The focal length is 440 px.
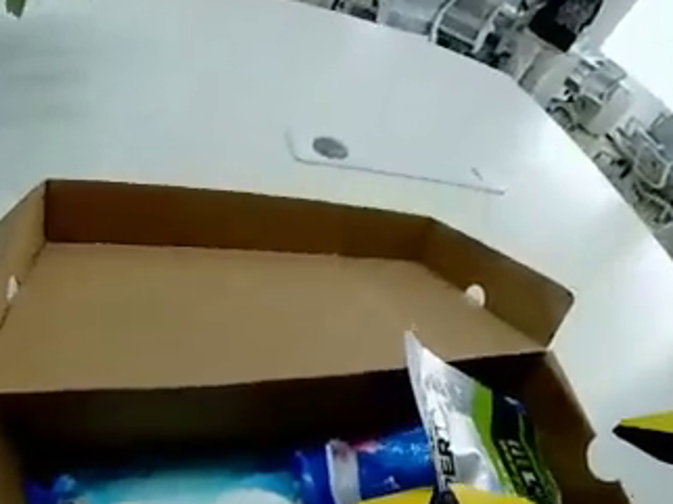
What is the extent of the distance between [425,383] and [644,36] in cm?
612.8

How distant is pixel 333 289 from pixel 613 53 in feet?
19.83

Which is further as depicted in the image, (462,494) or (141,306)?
(141,306)

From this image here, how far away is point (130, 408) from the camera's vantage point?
154 millimetres

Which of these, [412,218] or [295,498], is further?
[412,218]

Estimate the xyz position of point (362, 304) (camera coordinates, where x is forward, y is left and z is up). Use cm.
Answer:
(25.9, -1.5, -3.1)

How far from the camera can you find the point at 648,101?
3907 mm

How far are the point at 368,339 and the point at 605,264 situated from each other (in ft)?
1.61

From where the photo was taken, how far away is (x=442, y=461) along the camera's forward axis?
11.4 centimetres

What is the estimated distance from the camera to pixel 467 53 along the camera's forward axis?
3073mm

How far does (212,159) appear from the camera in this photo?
0.40 m

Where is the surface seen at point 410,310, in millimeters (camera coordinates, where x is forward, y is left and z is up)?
(262, -45, -35)

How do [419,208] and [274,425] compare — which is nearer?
[274,425]

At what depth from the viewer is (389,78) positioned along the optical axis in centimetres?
70.5

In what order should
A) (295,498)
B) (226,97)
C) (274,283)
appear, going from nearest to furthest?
(295,498) → (274,283) → (226,97)

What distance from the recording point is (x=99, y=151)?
35.3 centimetres

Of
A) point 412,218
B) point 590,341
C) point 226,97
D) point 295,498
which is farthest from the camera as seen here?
point 226,97

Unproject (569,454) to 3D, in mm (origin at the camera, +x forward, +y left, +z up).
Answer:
(205, -127, -115)

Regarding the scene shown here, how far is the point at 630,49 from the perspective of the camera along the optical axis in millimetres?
4295

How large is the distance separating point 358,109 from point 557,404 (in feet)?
1.51

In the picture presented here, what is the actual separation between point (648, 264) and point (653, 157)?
127.17 inches

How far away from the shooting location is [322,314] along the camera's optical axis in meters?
0.23

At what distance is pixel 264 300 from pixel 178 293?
0.05 m
